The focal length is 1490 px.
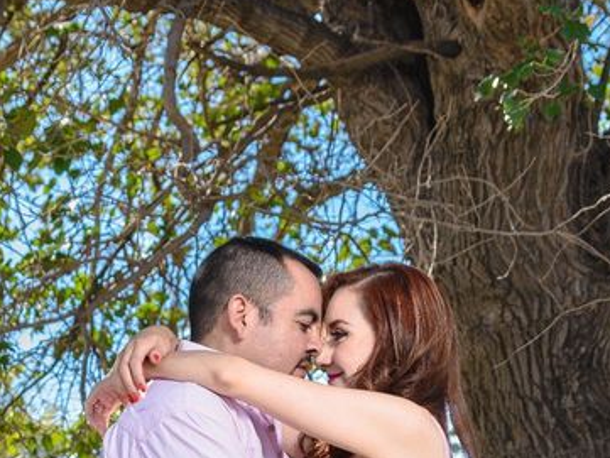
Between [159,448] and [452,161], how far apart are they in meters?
3.31

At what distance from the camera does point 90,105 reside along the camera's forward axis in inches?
234

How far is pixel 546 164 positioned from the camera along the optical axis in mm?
5747

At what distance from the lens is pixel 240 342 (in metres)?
2.93

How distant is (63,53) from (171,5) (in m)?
0.64

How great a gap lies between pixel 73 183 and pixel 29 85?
564mm

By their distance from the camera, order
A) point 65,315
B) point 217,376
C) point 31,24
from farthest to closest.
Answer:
point 31,24
point 65,315
point 217,376

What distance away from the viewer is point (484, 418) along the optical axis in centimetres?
562

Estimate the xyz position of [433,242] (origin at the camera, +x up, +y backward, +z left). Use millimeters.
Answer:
(-48, -5255, -450)

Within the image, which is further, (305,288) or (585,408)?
(585,408)

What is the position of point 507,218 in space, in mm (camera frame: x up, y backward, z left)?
(37, -5521, -746)

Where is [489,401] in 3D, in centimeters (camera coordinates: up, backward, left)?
(-64, -559, -69)

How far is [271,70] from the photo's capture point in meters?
6.00

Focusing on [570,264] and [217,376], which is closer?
[217,376]

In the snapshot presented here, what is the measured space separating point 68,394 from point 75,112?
116 cm

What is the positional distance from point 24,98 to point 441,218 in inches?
75.7

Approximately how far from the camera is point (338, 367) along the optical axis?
298 cm

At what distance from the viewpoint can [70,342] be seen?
5.93m

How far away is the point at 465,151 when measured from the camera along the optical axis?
226 inches

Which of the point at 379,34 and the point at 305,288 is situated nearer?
the point at 305,288

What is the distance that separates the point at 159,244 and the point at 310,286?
313 centimetres

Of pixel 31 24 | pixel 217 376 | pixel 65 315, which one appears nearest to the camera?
pixel 217 376

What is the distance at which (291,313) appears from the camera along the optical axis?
295 cm
